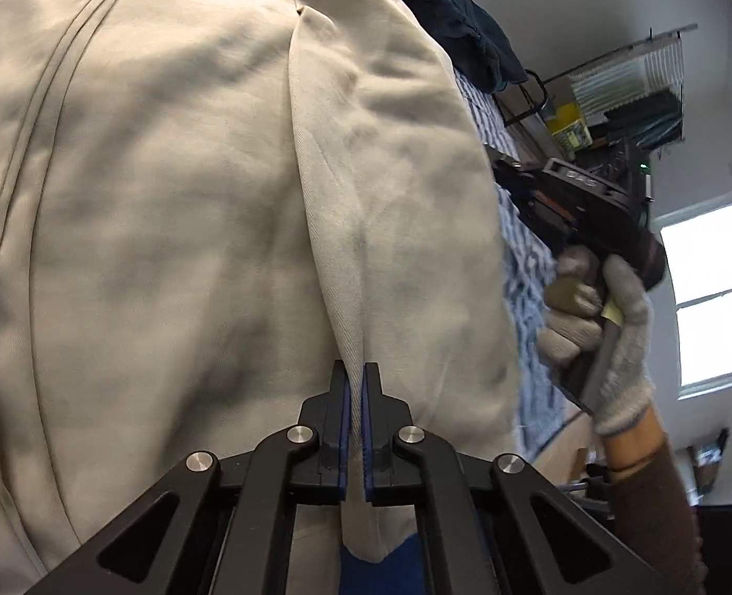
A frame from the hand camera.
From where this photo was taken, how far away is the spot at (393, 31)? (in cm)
20.1 cm
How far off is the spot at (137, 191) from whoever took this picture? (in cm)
9.0 cm
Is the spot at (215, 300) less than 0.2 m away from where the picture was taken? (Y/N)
Y
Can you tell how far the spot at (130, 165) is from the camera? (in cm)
8.8 cm
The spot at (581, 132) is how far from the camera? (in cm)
171.0 cm
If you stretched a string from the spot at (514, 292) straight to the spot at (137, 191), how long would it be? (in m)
0.323 m
